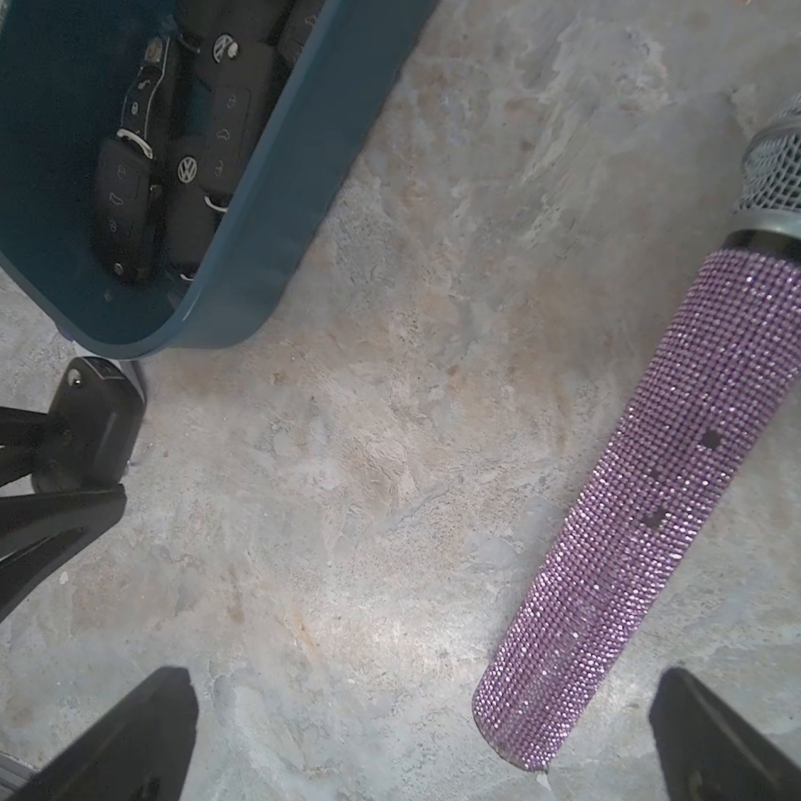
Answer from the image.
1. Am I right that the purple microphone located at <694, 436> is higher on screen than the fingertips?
yep
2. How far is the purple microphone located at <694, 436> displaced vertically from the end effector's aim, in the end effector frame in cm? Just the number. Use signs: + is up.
1.3
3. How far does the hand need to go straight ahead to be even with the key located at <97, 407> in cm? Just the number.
11.6
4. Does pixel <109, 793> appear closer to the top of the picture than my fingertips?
nope
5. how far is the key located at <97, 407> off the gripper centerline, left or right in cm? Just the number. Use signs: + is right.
-13.7
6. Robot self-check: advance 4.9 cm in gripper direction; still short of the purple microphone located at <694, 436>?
yep
